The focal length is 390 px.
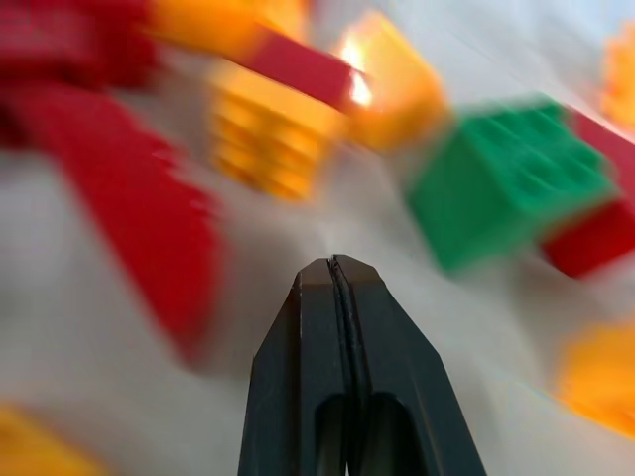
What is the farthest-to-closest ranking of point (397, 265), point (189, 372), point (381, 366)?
point (397, 265), point (189, 372), point (381, 366)

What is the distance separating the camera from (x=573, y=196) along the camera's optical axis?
0.099 meters

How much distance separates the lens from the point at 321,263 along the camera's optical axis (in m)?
0.087

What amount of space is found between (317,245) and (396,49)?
0.250 ft

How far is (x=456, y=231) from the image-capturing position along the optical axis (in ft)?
0.364

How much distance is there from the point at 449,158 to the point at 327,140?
35 millimetres

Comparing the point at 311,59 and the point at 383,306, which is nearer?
the point at 383,306

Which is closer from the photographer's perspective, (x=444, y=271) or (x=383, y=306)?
(x=383, y=306)

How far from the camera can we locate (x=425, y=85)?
0.132 m

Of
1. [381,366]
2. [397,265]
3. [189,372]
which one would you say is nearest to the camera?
[381,366]

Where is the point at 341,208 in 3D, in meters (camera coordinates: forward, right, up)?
(0.125, 0.009, 0.009)

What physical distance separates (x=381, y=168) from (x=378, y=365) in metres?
0.089

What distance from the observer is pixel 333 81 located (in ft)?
0.358

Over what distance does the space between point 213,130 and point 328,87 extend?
0.122ft

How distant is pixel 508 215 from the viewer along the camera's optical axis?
0.314ft

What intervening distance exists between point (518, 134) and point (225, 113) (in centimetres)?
7.9

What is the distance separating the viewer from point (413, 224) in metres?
0.128

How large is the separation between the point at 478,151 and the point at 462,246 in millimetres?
27

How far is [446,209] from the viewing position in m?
0.113

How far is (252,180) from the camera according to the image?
4.64 inches

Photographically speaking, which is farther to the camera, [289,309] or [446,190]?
[446,190]

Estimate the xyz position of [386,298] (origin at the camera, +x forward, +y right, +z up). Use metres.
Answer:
(0.073, 0.014, -0.011)

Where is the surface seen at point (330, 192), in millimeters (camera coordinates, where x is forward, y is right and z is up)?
(127, 6, 14)
